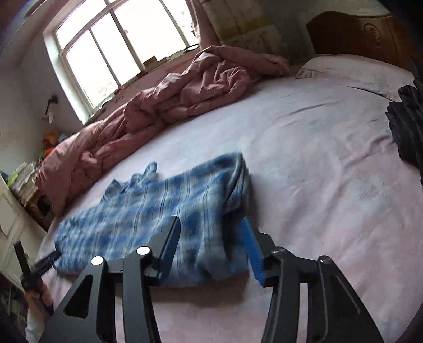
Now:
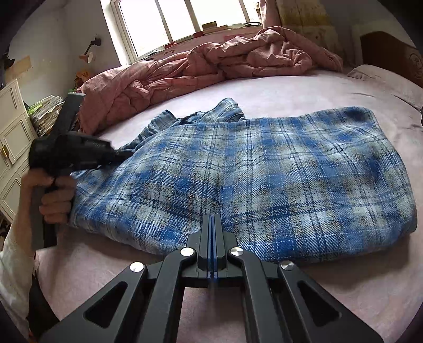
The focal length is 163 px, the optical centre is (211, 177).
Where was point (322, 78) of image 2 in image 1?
[259, 99]
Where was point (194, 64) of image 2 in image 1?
[130, 121]
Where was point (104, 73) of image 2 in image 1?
[57, 149]
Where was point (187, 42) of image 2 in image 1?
[133, 85]
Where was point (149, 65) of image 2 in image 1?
[93, 131]
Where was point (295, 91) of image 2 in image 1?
[217, 140]
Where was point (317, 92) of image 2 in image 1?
[243, 131]
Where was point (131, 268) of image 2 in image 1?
on the gripper
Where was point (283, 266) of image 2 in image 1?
on the gripper
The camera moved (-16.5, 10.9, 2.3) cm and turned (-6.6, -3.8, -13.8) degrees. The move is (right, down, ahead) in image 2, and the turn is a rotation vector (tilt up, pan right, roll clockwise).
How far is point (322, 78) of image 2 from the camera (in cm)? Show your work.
Same point in image 1: (259, 99)
Lens distortion: too large to triangulate
Depth by eye ≈ 44.9 cm
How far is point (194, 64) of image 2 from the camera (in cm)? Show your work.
Same point in image 1: (130, 121)
Lens distortion: too large to triangulate
Depth by eye ≈ 61.6 cm
